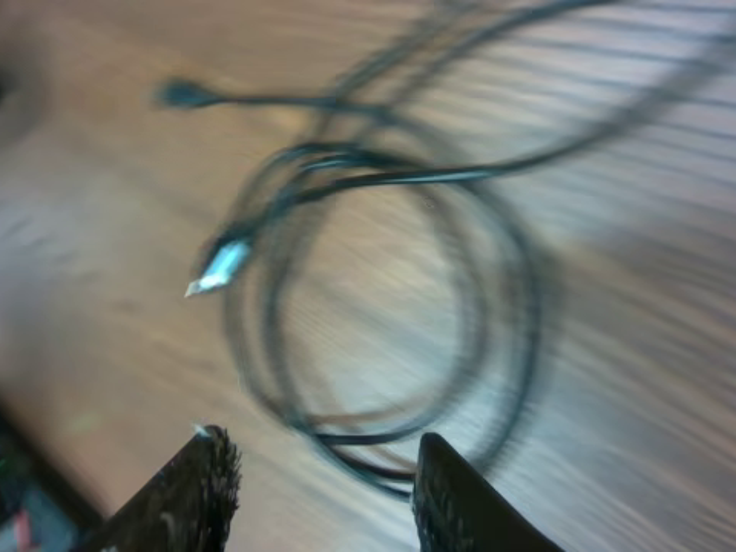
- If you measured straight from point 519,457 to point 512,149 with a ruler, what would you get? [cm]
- 13.4 centimeters
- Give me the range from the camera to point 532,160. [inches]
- 7.9 inches
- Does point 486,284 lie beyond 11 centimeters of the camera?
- yes
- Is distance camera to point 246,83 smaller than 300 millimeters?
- yes
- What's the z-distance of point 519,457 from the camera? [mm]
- 227 millimeters
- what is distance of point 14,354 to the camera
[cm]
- 43.9 centimeters
